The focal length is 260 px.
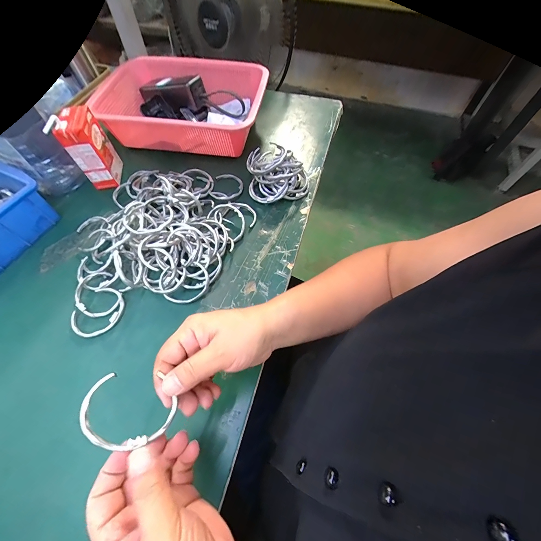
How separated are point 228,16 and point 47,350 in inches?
28.59

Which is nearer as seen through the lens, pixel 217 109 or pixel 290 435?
pixel 290 435

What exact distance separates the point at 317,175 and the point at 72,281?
1.389 feet

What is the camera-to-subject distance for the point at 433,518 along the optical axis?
132 mm

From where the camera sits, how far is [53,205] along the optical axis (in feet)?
1.43

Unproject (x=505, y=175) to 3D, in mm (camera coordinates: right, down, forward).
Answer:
(1401, -569, 1555)

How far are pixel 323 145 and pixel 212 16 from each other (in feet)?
1.37

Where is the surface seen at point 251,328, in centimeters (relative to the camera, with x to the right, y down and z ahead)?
(-1.7, 5.1, 23.0)

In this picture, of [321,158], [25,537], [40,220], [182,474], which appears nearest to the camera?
[182,474]

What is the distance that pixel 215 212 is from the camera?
412mm

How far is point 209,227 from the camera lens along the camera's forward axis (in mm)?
369

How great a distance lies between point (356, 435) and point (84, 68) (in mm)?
764

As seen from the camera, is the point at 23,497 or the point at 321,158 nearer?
the point at 23,497

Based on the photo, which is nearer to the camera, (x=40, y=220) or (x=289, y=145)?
(x=40, y=220)

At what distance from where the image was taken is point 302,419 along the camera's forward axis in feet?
0.86

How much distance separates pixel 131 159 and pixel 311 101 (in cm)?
40.5

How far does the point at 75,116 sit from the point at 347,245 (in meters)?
1.07

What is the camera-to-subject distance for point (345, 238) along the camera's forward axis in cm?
124.7

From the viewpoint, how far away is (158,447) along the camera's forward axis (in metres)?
0.21

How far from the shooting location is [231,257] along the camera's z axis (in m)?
0.39

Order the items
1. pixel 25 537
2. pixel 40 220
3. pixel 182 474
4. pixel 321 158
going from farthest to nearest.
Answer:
pixel 321 158, pixel 40 220, pixel 25 537, pixel 182 474

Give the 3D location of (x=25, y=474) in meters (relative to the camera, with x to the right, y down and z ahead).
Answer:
(-0.244, 0.203, 0.260)

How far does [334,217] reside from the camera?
4.354 ft
